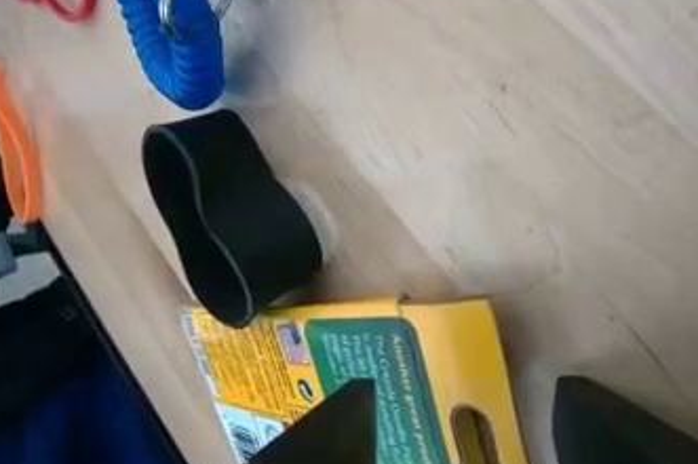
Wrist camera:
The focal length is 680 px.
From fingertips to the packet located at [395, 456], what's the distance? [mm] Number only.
29
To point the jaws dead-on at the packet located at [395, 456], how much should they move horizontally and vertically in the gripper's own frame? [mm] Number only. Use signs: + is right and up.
(-11, -21)
